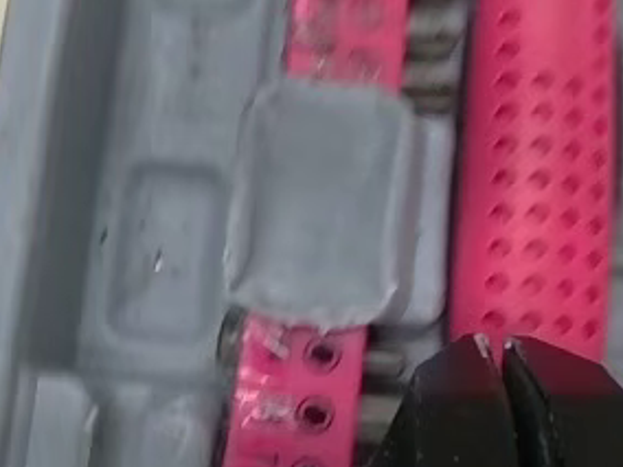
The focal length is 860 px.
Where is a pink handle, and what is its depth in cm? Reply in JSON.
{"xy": [540, 49], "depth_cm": 11.6}
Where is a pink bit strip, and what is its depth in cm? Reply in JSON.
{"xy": [306, 402], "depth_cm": 10.8}
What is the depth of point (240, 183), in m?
0.111
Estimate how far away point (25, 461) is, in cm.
10.7
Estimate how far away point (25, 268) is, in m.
0.108
